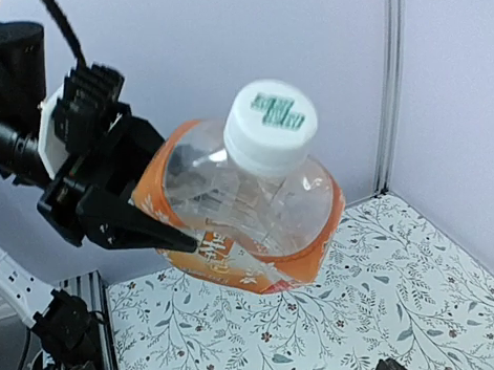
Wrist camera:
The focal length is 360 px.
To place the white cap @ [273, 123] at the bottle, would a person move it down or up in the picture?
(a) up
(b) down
b
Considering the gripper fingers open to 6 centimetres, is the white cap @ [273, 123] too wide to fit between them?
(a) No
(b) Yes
a
